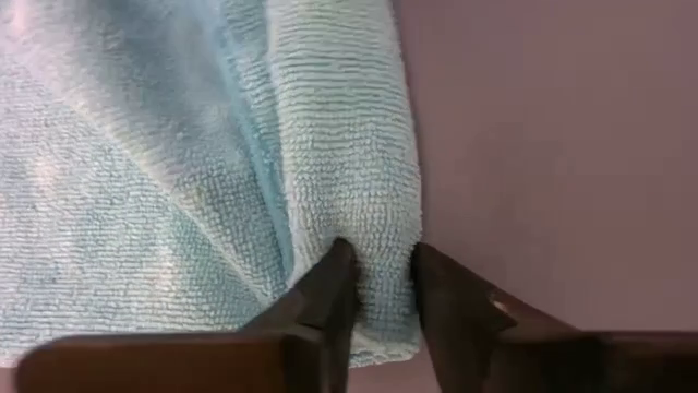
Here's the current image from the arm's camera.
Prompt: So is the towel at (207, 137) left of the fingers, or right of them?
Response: Left.

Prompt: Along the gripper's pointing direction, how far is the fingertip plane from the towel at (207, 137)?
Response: About 1.1 cm.

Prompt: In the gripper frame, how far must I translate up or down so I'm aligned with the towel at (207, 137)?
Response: Up 3.7 cm.

